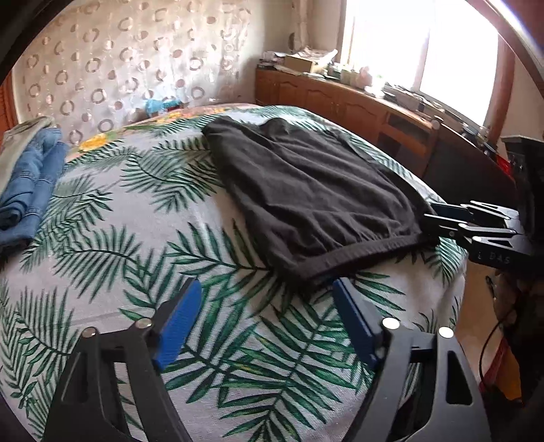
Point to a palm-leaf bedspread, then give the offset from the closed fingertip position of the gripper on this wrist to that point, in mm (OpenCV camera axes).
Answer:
(142, 238), offset (-104, -28, 25)

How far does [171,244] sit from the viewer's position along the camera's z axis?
6.07 inches

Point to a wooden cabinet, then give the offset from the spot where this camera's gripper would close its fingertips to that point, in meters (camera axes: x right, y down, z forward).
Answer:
(357, 105), offset (0.598, -0.851, 0.988)

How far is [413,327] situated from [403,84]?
1.849 metres

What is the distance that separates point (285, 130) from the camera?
0.288 metres

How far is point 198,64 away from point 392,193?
6.574 feet

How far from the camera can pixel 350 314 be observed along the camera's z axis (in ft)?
0.274

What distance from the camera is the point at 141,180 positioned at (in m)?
0.209

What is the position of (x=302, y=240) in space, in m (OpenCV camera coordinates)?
(0.027, 0.008, 0.159)

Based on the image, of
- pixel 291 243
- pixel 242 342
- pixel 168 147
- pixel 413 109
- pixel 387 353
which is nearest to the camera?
pixel 387 353

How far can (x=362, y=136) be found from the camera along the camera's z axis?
120.6 cm

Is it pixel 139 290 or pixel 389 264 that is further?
pixel 389 264

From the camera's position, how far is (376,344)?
61 millimetres

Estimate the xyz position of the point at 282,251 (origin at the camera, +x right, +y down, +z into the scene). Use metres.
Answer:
(0.011, 0.015, 0.147)

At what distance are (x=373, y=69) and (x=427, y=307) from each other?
1.750m

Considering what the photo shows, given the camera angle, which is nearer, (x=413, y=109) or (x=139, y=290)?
(x=139, y=290)

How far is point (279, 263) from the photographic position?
14.1 cm

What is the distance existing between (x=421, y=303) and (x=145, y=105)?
6.914ft

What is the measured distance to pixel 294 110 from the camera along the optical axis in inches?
16.34
